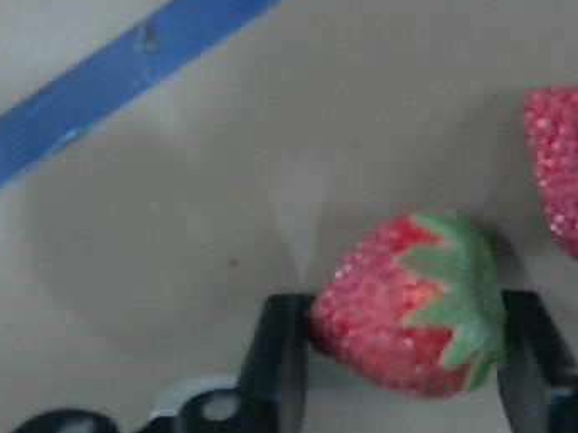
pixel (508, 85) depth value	14 centimetres.
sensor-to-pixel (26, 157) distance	14 centimetres.
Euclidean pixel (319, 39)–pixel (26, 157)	5 centimetres.
